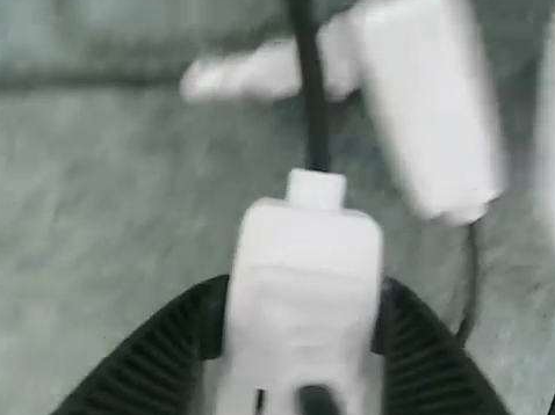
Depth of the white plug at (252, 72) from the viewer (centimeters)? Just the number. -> 12
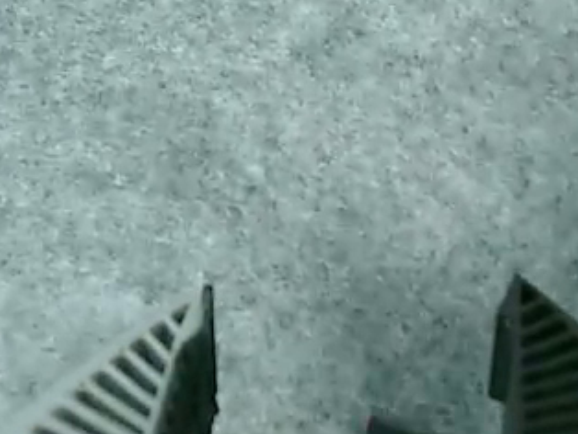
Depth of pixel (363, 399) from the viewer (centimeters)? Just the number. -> 18
